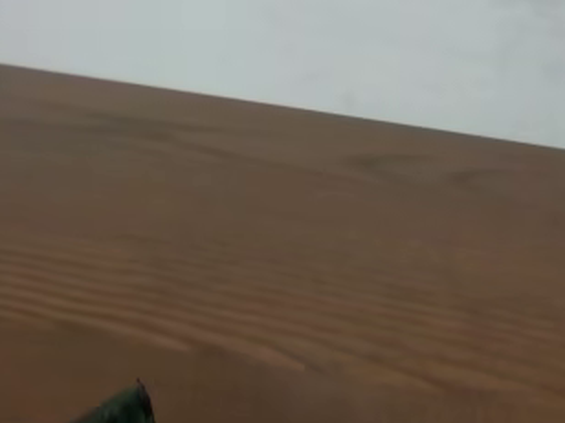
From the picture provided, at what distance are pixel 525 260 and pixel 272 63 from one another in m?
0.32

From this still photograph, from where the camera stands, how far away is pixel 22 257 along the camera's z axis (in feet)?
1.30

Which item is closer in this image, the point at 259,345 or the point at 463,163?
the point at 259,345

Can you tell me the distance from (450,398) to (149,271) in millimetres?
199

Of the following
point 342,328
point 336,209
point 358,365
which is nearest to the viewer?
point 358,365

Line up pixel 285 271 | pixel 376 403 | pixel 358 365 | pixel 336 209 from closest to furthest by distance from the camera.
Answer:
pixel 376 403 < pixel 358 365 < pixel 285 271 < pixel 336 209

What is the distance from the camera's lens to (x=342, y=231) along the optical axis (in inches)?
17.05

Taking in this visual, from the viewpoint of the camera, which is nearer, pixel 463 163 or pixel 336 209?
pixel 336 209

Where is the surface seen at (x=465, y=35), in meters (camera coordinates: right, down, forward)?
(0.171, -0.165, 0.539)

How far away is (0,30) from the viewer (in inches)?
25.87

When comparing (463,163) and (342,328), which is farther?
(463,163)

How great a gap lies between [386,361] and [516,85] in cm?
34.7

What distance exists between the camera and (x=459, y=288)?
15.00 inches

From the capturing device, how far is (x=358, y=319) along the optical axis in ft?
1.16

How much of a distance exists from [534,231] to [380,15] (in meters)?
0.25

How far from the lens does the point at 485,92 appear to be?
561 millimetres

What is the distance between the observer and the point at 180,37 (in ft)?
2.00

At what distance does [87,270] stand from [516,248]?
0.29 m

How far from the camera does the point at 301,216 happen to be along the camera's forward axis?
448mm

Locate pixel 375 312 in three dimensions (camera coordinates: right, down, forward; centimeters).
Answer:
(5.7, 6.2, 36.0)

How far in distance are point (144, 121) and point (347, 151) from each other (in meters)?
0.19

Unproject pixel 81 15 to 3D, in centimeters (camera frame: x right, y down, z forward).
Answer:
(-19.7, -19.6, 62.5)

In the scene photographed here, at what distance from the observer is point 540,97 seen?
21.63 inches
